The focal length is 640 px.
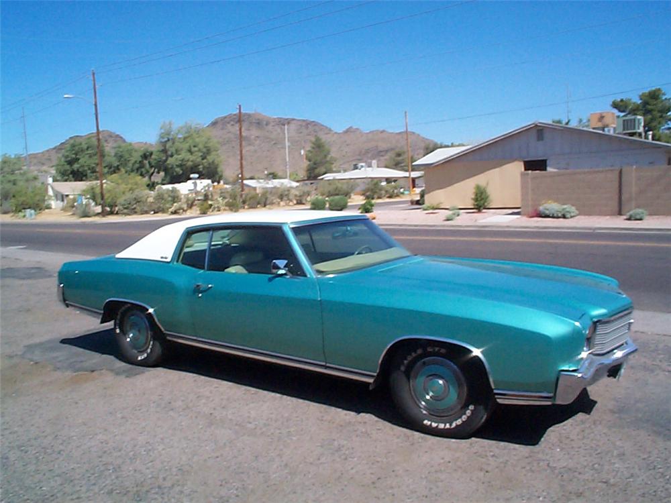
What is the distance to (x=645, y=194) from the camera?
25.6 meters

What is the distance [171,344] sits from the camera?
6.18 m

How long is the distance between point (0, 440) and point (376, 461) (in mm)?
2809

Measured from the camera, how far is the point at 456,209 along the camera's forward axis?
32.5 meters

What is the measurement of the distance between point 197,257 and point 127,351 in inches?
52.2

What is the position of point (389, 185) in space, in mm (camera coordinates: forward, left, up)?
(69938, -5932, 7259)

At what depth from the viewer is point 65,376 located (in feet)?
20.3

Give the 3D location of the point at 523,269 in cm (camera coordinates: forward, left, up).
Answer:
(528, -156, -15)

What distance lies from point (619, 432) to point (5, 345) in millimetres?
6721

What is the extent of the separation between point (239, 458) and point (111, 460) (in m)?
0.86

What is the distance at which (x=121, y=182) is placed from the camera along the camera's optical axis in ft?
203

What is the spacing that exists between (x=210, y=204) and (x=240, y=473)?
155ft

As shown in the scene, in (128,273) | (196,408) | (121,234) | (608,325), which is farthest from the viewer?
(121,234)

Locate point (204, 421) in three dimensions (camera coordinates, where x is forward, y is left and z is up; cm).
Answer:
(481, 99, -129)

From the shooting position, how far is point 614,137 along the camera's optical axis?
30641 mm

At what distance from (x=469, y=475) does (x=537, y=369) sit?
2.45ft

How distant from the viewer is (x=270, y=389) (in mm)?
5449

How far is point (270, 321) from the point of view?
500cm

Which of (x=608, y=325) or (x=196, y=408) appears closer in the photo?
(x=608, y=325)

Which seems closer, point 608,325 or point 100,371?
point 608,325

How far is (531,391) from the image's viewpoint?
391 cm

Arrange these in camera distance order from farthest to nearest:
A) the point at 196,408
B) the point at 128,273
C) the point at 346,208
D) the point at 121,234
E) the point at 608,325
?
the point at 346,208 → the point at 121,234 → the point at 128,273 → the point at 196,408 → the point at 608,325

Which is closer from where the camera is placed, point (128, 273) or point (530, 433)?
point (530, 433)
